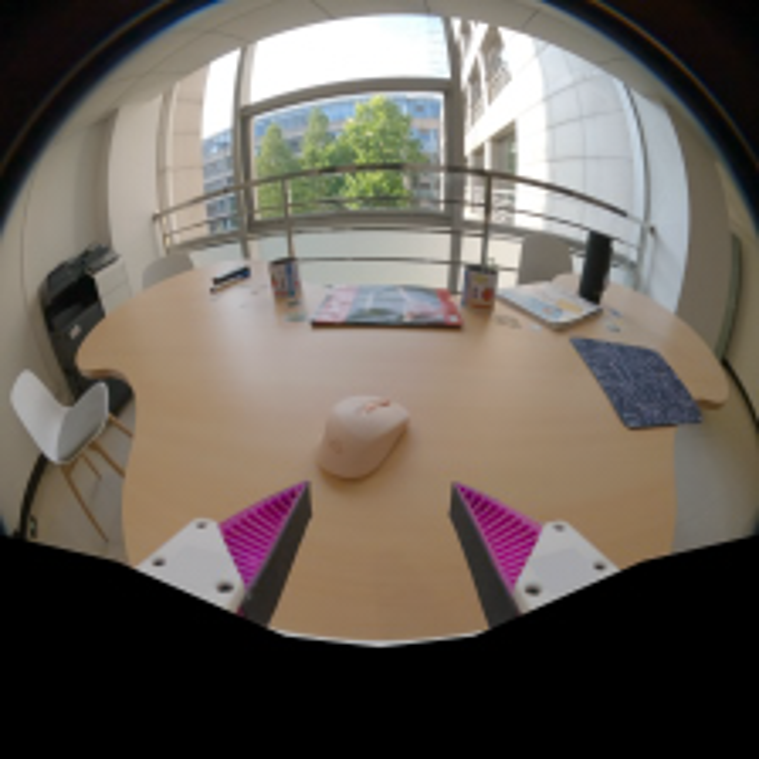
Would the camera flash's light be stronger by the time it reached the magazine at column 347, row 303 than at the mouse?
No.
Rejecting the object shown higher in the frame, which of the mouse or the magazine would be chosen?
The mouse.
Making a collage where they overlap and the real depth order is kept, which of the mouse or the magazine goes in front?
The mouse.
